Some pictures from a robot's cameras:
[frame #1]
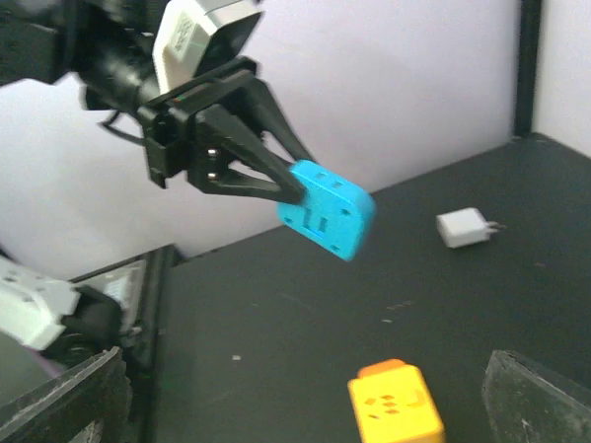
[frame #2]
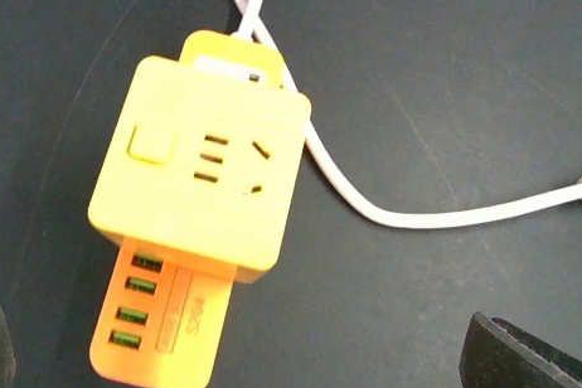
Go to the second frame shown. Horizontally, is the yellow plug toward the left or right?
left

